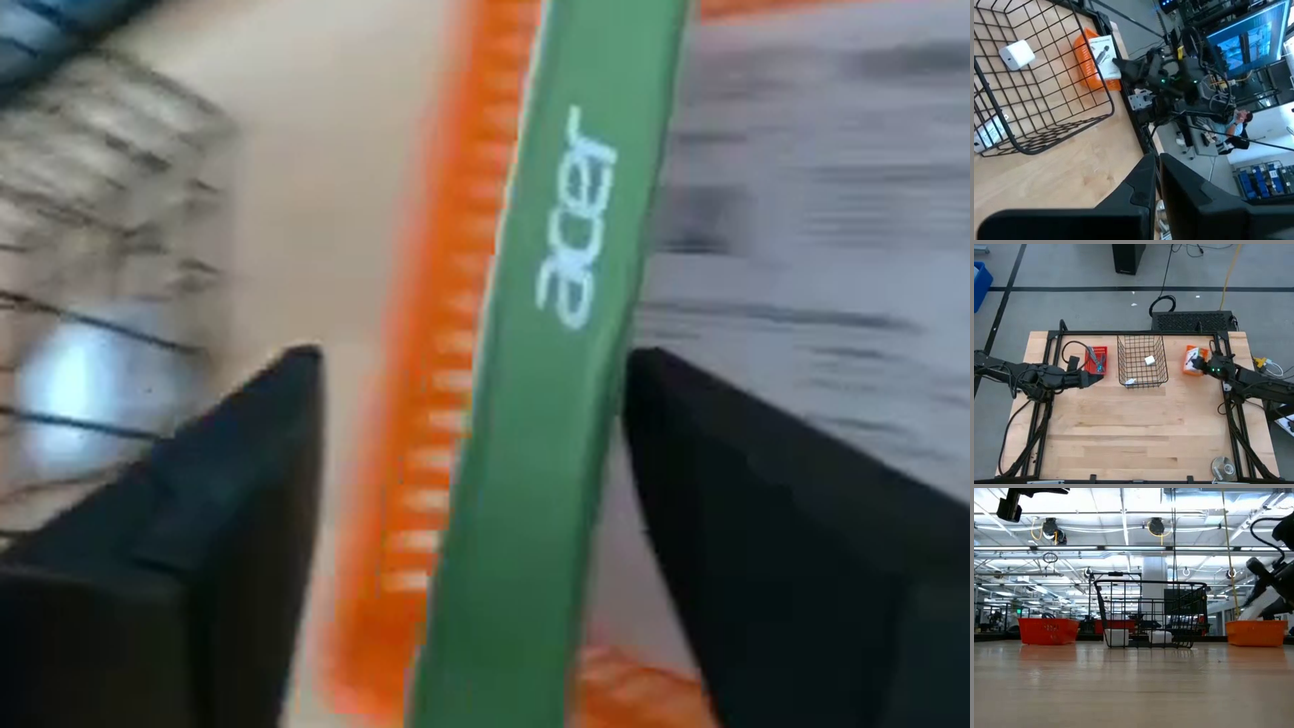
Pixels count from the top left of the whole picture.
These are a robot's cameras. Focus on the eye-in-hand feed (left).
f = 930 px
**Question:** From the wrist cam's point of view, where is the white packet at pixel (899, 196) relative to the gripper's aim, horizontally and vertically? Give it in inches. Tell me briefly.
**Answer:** That's 2.8 in right and 0.3 in up.

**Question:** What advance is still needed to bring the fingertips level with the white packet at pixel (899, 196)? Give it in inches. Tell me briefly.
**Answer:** Looks like 1.8 in.

